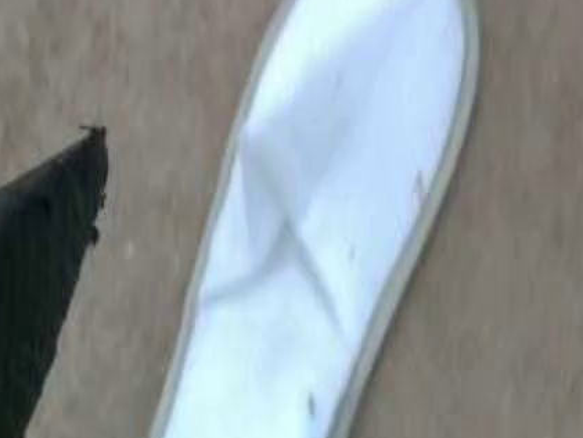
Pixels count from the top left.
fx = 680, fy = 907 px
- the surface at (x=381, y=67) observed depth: 30.8 cm
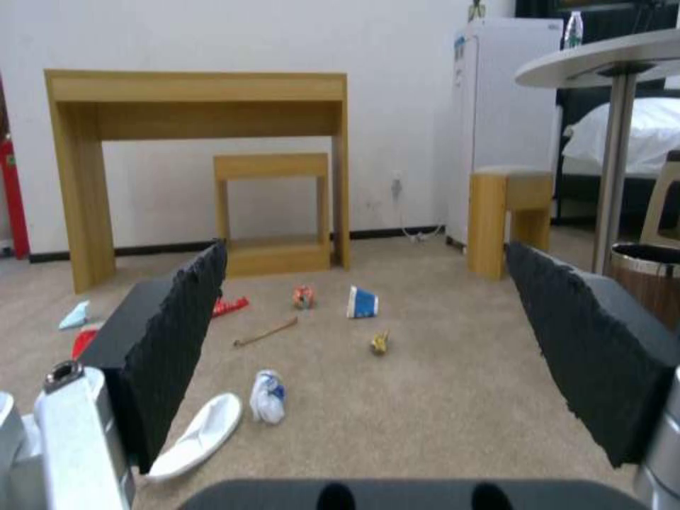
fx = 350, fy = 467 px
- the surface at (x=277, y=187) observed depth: 236.2 cm
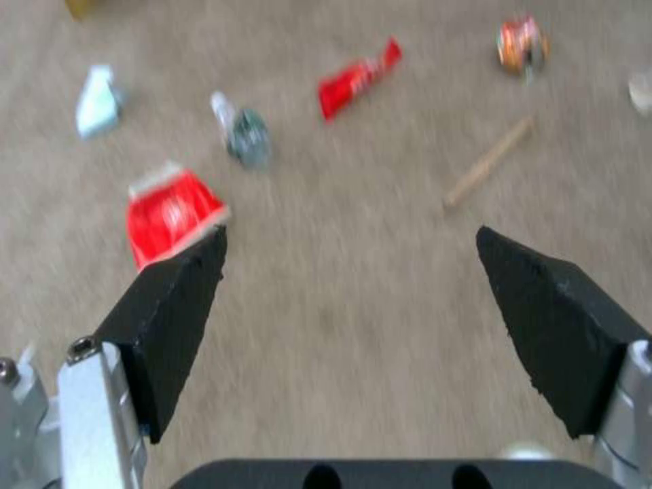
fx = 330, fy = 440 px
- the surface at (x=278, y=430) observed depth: 40.9 cm
